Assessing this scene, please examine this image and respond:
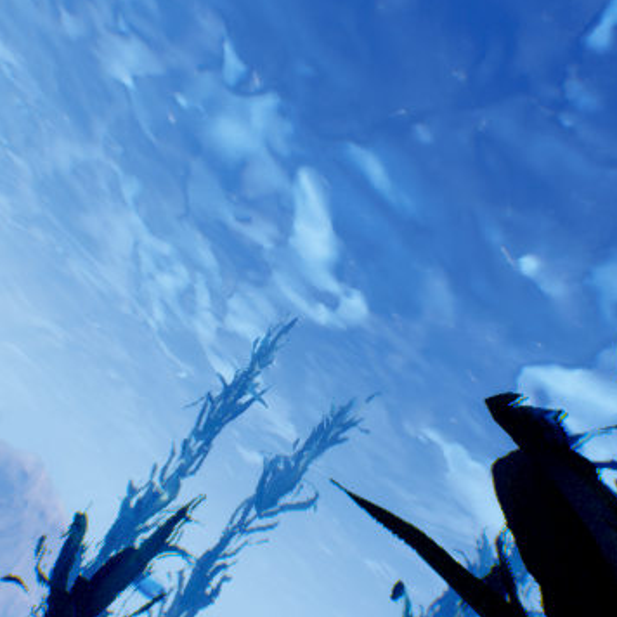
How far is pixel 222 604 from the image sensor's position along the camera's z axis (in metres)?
69.7

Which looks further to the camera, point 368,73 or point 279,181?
point 279,181

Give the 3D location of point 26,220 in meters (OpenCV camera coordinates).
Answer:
(-11.94, -3.65, 23.69)

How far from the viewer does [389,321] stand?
1426 centimetres

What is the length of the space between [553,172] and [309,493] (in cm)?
1994

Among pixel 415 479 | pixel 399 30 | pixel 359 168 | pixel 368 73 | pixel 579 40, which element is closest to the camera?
pixel 579 40

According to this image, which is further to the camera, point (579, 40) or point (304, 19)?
point (304, 19)

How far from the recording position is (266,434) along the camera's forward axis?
2390 cm

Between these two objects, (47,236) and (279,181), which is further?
(47,236)

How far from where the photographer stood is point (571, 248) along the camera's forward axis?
1007 centimetres

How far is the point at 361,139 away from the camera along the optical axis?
1119cm

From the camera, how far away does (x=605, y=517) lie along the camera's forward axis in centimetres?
98

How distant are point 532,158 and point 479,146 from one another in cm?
93

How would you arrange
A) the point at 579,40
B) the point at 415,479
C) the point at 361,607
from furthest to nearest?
the point at 361,607 > the point at 415,479 > the point at 579,40

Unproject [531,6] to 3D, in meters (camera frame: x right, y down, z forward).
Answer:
(3.13, -4.23, 8.10)

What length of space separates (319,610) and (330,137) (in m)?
39.0

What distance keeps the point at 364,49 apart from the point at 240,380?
6.17 metres

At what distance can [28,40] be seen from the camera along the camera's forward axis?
15.4 m

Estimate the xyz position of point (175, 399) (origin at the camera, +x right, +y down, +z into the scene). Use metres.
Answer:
(-6.69, 4.65, 27.71)

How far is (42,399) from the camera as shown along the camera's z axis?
4794 centimetres

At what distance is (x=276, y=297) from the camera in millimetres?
16528

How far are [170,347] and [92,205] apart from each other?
6943mm

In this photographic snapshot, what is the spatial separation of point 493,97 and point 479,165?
1230mm
